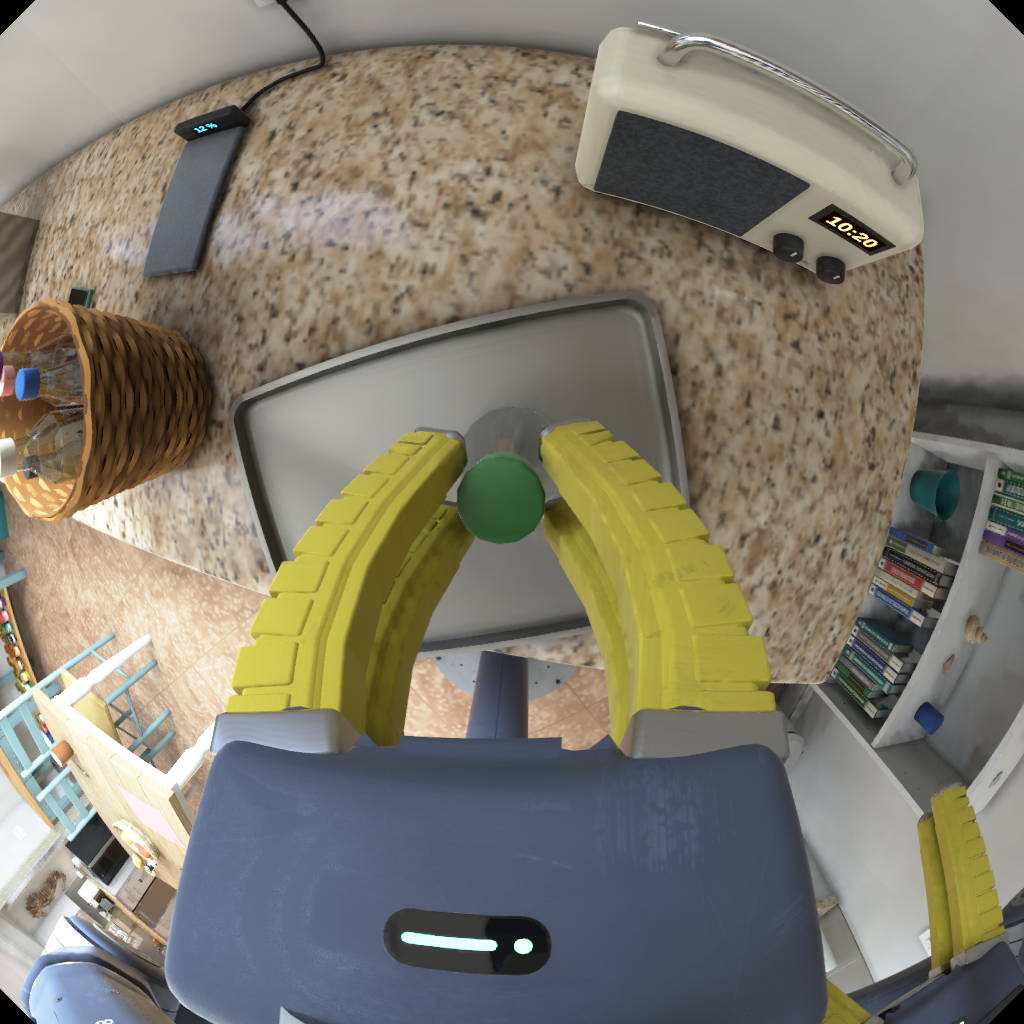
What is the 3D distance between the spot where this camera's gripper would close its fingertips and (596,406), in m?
0.216

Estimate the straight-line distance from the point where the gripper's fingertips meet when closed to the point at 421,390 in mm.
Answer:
224

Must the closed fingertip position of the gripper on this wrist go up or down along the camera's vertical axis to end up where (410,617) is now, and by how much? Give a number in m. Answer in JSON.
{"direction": "down", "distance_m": 0.039}

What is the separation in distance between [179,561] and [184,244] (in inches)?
14.32

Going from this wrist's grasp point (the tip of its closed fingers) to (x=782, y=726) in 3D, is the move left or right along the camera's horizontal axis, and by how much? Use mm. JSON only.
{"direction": "right", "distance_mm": 43}

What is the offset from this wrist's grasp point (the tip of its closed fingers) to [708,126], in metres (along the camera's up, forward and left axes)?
(0.214, 0.005, -0.116)

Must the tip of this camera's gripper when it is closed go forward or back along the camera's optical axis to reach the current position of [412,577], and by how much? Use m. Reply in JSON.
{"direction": "back", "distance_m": 0.021}

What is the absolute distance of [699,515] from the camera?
0.355m

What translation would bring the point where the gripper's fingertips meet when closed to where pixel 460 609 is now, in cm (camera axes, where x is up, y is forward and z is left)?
(-10.0, 23.7, 4.6)

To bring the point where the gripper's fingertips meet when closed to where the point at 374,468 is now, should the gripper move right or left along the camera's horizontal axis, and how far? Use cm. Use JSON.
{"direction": "left", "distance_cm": 3.8}

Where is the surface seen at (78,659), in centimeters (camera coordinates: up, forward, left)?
(-76.5, 125.1, 224.8)

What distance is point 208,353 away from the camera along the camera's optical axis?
332mm

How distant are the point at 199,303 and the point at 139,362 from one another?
132 mm

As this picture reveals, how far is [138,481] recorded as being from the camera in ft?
0.947

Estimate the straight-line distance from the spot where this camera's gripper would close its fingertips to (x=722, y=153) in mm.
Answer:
249

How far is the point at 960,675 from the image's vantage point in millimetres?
612

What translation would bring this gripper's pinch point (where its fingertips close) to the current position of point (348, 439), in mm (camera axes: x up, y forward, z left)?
(55, 202, 142)

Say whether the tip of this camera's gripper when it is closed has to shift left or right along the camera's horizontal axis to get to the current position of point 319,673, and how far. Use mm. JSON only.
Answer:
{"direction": "left", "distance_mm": 32}

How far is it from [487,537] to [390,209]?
1.112 feet

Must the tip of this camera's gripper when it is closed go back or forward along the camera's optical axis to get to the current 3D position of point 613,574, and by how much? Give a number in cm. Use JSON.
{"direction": "back", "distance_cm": 5.3}
